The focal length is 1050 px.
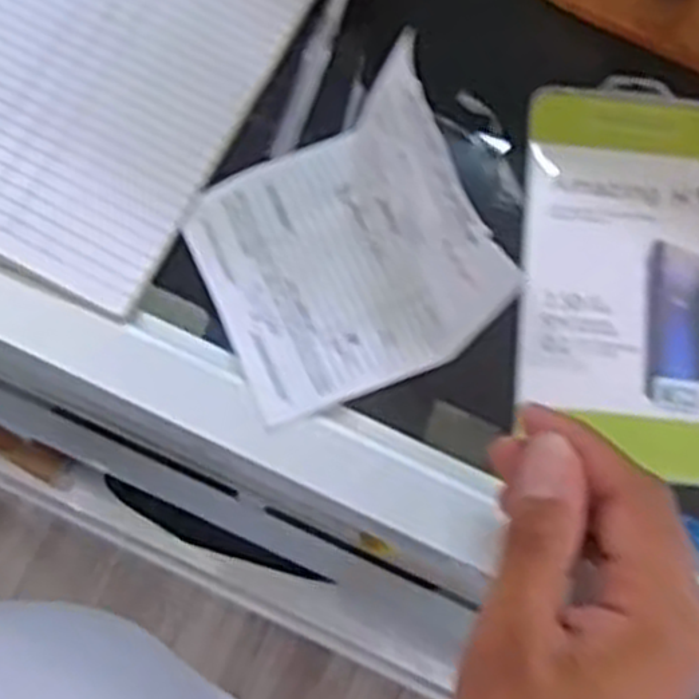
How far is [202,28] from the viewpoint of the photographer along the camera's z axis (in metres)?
0.465

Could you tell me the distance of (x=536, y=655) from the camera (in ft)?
1.041

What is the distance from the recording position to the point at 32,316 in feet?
1.385

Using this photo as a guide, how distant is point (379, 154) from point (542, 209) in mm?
78

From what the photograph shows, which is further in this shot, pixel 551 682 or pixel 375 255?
pixel 375 255

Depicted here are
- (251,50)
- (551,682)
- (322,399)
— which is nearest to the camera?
(551,682)

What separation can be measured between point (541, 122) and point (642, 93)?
0.147ft

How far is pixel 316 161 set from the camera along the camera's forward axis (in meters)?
0.446

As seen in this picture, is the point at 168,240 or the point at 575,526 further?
the point at 168,240

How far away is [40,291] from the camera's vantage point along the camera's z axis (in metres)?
0.424

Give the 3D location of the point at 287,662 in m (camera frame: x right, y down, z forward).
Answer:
(-0.083, 0.420, 1.381)

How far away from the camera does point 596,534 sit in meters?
0.336

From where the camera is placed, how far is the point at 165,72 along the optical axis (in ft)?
1.496

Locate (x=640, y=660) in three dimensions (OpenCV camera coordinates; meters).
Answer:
(0.090, 0.096, 0.322)

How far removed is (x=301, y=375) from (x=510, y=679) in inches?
6.02

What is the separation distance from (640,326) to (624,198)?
0.057 meters

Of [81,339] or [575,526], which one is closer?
[575,526]

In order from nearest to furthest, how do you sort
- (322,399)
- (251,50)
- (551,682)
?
1. (551,682)
2. (322,399)
3. (251,50)

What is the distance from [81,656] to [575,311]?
242mm

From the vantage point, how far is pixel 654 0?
0.474 m

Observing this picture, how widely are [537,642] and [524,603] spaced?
0.041ft

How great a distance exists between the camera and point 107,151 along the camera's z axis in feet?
1.448

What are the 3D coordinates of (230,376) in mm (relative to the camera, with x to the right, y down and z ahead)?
(-48, 11, 422)
